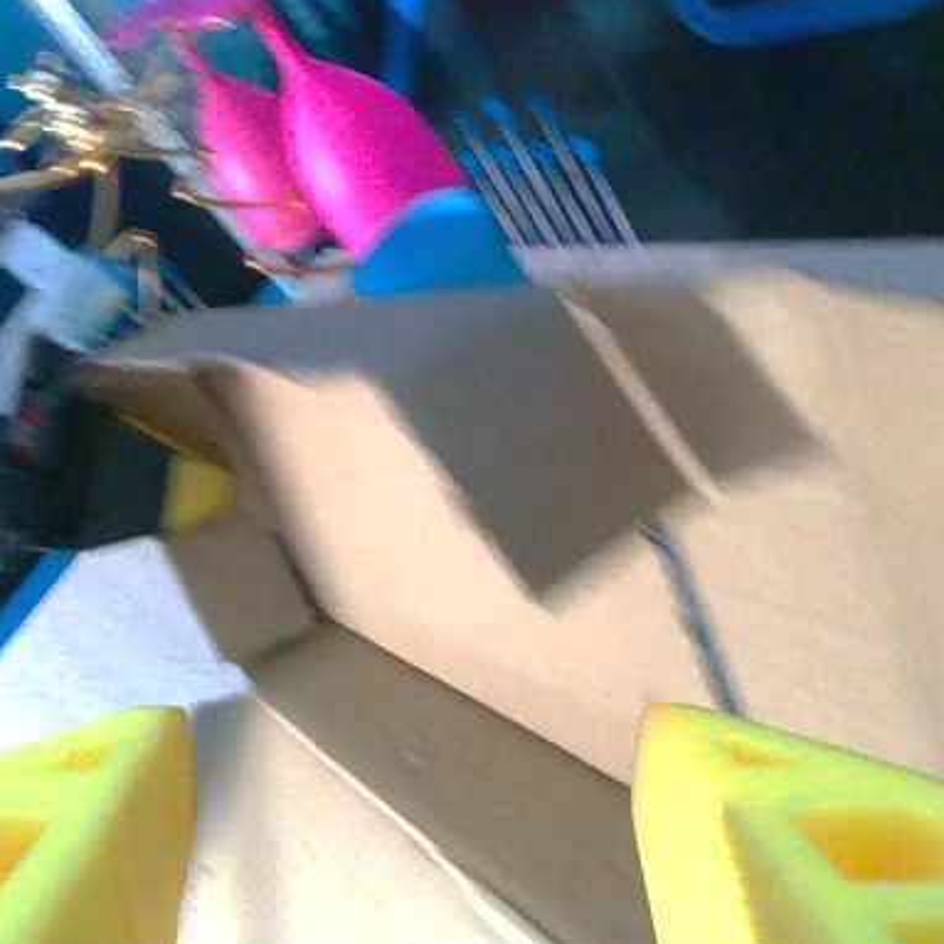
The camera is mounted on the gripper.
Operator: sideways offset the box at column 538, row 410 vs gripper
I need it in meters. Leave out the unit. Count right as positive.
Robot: 0.024
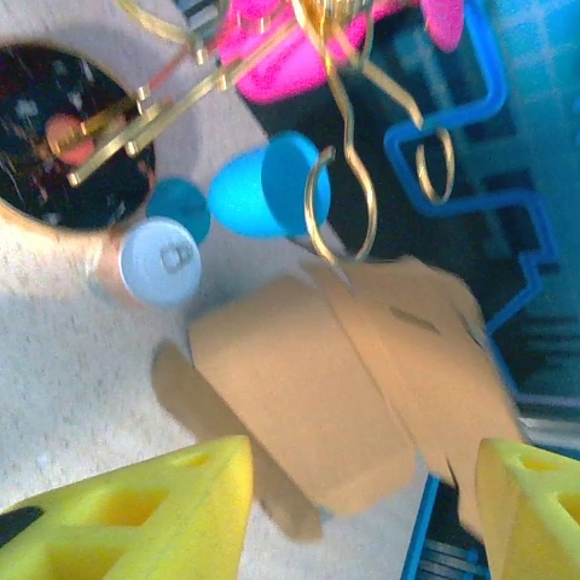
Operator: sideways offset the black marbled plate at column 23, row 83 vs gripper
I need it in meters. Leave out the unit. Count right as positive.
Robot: -0.260
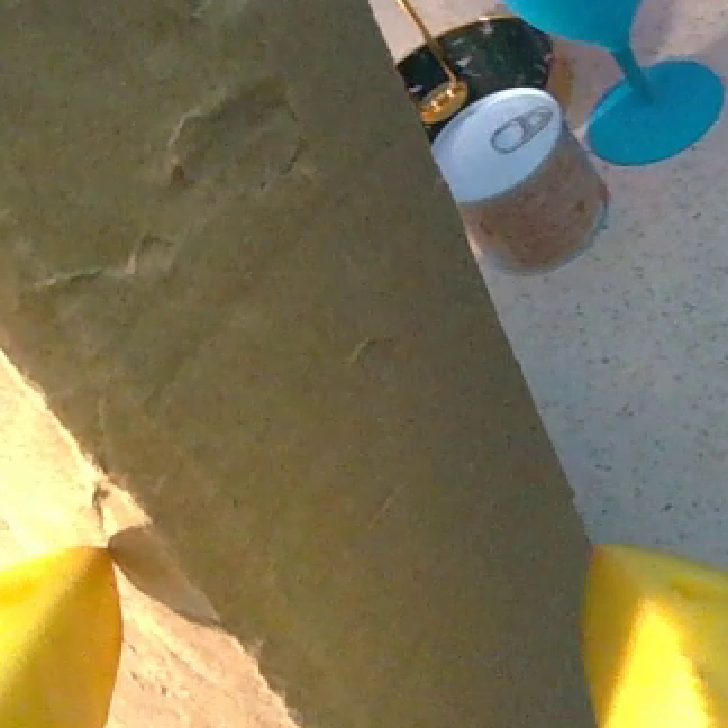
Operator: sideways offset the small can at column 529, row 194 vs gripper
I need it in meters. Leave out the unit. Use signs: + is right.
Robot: 0.089
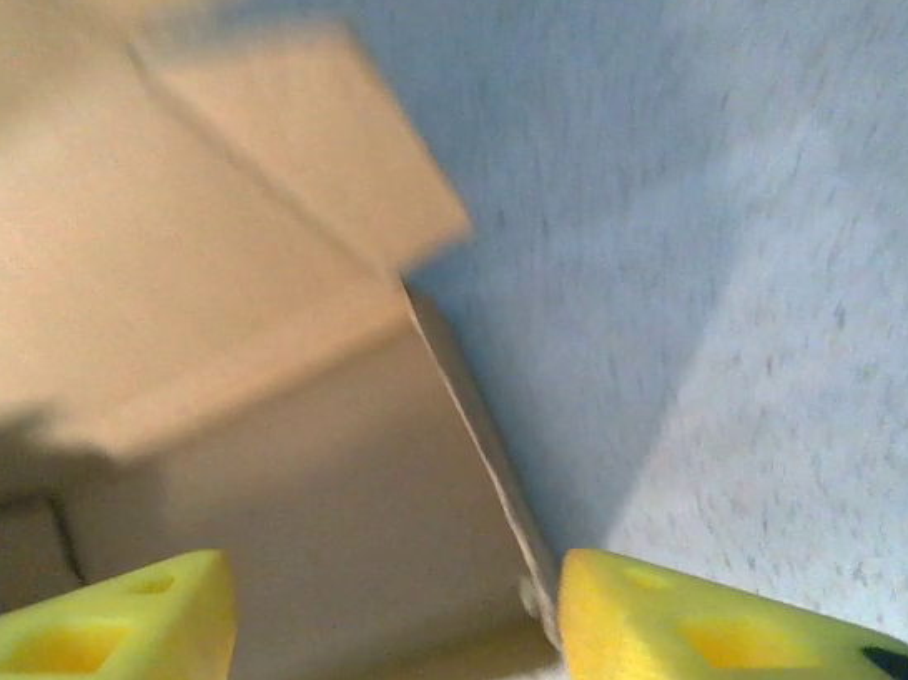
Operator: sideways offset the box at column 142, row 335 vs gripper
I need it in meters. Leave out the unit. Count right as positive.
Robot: -0.104
